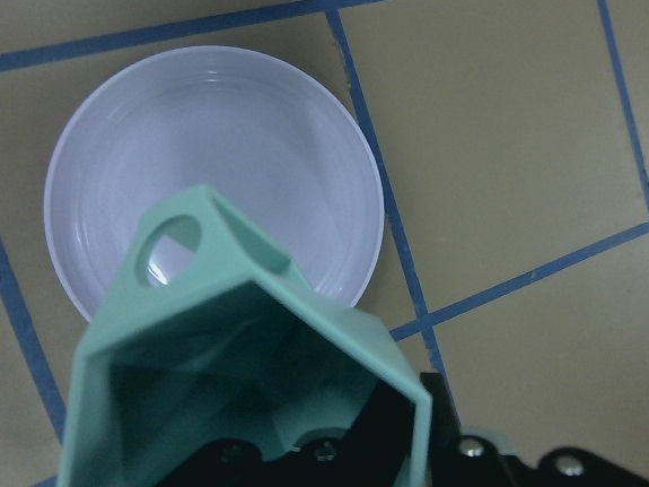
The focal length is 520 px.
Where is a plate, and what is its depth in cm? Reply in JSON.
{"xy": [374, 193], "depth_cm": 35.2}
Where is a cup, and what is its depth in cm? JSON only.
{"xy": [226, 363], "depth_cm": 17.5}
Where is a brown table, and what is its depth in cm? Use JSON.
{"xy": [531, 114], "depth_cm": 42.2}
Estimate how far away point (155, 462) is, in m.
0.142
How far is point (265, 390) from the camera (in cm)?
19.9
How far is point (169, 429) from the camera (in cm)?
14.8
